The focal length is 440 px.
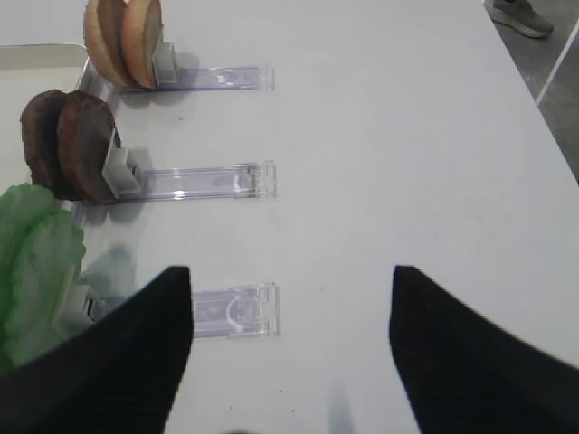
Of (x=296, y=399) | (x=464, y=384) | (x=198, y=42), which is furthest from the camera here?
(x=198, y=42)

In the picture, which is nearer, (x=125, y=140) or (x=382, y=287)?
(x=382, y=287)

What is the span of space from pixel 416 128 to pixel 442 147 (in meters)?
0.032

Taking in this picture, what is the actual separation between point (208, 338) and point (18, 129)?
0.268 m

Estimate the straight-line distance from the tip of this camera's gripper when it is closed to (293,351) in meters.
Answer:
0.189

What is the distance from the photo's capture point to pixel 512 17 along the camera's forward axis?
72.09 inches

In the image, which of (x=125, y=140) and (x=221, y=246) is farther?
(x=125, y=140)

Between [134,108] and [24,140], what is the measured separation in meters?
0.157

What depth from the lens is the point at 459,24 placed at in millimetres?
534

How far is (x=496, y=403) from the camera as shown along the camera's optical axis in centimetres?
6.7

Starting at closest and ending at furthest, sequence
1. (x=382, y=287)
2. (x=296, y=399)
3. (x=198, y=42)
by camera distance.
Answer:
(x=296, y=399)
(x=382, y=287)
(x=198, y=42)

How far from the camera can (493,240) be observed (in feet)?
1.163

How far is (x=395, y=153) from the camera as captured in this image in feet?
1.339

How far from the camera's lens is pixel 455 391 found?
0.083 m

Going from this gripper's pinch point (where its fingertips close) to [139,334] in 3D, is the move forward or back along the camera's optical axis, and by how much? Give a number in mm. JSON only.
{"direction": "back", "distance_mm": 36}

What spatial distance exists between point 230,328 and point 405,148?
9.02 inches

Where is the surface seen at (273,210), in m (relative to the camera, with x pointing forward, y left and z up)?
(0.364, 0.015, -0.006)

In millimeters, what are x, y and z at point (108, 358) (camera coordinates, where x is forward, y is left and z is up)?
(73, 30, -25)

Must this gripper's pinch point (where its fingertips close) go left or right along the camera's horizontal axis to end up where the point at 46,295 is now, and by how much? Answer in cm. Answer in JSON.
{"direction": "left", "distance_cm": 13.3}

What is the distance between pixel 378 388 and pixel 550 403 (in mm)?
246

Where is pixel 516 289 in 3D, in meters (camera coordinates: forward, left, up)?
(0.329, -0.165, -0.064)

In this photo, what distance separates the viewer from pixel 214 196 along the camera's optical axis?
1.215 ft

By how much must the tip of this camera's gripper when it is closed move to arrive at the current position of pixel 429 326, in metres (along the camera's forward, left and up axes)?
(-0.024, -0.030, 0.007)

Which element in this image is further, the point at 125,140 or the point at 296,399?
the point at 125,140

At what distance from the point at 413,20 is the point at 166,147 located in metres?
0.339

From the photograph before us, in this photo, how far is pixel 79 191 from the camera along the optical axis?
306 millimetres

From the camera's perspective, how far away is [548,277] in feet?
1.104
